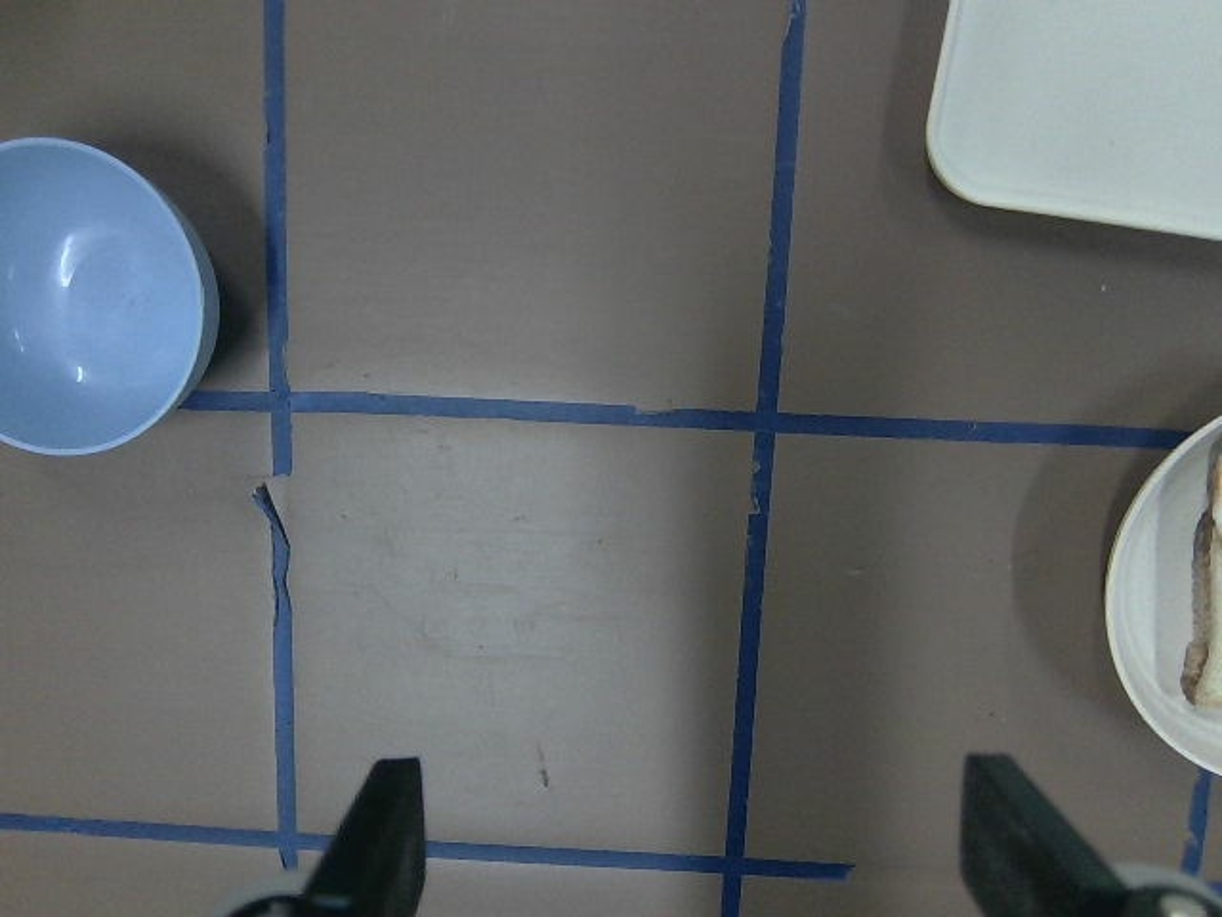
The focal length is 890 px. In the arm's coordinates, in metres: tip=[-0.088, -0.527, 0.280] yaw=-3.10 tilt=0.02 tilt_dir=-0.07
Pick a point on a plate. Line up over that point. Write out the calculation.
Plate: at (1148, 597)
Spot straight below the gripper: (658, 514)
Error right in the image: about 0.238 m
Error up in the image: about -0.044 m
Image right, in the arm's axes = (cos(yaw), sin(yaw)) = (cos(-3.10), sin(-3.10)) = (-0.999, -0.042)
Image up, in the arm's axes = (-sin(yaw), cos(yaw)) = (0.042, -0.999)
Move = error right * image right + error up * image up = 0.238 * (-0.999, -0.042) + (-0.044) * (0.042, -0.999) = (-0.240, 0.034) m
Target = tip + move = (-0.088, -0.527) + (-0.240, 0.034) = (-0.328, -0.493) m
Length of the move = sqrt((-0.240)^2 + 0.034^2) = 0.242 m
Already lined up (within 0.02 m)? 0.242 >= 0.02, so no
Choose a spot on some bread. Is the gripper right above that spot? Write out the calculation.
Bread: at (1198, 658)
Spot straight below the gripper: (658, 514)
Error right in the image: about 0.262 m
Error up in the image: about -0.074 m
Image right, in the arm's axes = (cos(yaw), sin(yaw)) = (cos(-3.10), sin(-3.10)) = (-0.999, -0.042)
Image up, in the arm's axes = (-sin(yaw), cos(yaw)) = (0.042, -0.999)
Move = error right * image right + error up * image up = 0.262 * (-0.999, -0.042) + (-0.074) * (0.042, -0.999) = (-0.265, 0.063) m
Target = tip + move = (-0.088, -0.527) + (-0.265, 0.063) = (-0.353, -0.464) m
Length of the move = sqrt((-0.265)^2 + 0.063^2) = 0.272 m
Lined up (within 0.02 m)? 0.272 >= 0.02, so no
